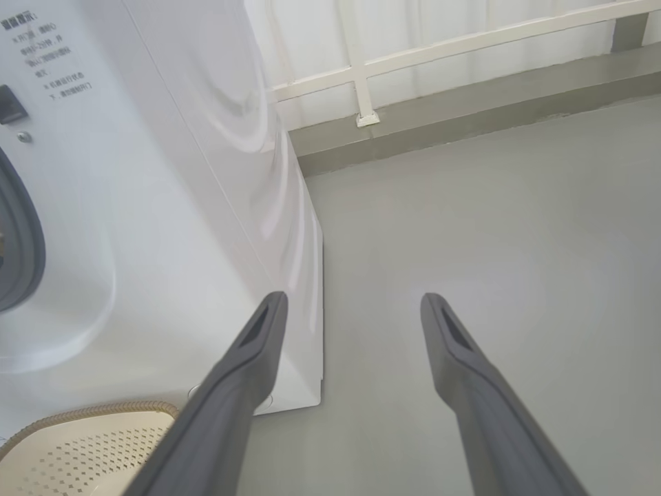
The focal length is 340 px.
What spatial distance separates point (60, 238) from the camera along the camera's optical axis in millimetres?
306

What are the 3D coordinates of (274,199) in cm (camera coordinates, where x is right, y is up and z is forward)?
(-7.9, 6.6, 47.7)

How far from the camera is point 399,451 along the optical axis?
41.1 cm

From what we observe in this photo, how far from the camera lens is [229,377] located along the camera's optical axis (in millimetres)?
75

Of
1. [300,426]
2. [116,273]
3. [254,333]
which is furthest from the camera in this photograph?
[300,426]

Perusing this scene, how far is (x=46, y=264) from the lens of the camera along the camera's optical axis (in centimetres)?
32.4

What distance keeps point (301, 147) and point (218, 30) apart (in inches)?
28.52

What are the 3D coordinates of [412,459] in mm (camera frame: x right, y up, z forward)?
(103, -267, 400)

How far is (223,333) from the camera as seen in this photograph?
361 mm

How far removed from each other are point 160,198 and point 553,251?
64.1 centimetres

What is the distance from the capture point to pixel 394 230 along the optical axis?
30.92 inches

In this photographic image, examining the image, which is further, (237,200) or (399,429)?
(399,429)

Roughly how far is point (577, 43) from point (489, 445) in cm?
146.9

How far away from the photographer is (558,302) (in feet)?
1.70

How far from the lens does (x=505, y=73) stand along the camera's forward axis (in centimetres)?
115.1

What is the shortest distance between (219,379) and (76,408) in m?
0.53

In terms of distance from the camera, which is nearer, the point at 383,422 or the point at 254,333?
the point at 254,333

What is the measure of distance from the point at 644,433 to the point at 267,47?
120.7 centimetres

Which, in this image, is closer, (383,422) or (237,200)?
(237,200)

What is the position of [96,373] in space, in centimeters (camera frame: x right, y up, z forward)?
(-28.2, -15.0, 39.9)

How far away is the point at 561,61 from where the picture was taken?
1.12 m

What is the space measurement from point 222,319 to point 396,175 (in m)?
0.76

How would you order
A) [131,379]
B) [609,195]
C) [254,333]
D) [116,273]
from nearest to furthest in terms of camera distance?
[254,333], [116,273], [131,379], [609,195]
